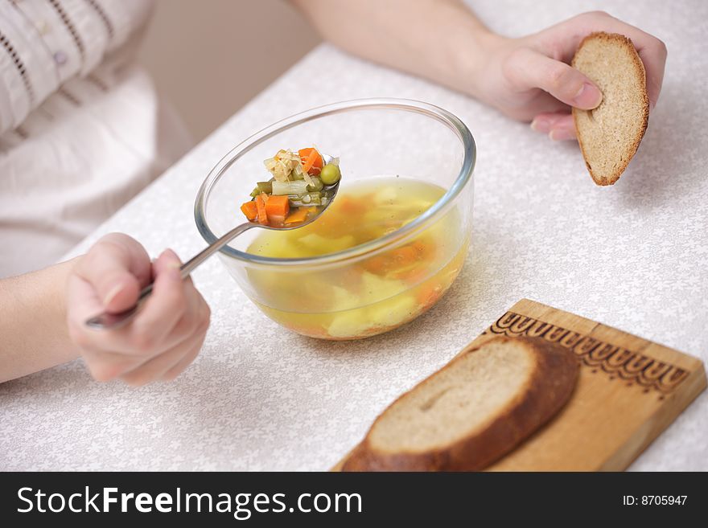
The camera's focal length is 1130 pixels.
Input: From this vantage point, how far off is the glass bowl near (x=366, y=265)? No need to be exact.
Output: ~26 inches.
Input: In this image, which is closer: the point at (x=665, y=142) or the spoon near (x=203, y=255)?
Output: The spoon near (x=203, y=255).
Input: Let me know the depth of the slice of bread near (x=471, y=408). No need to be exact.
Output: ~24 inches.
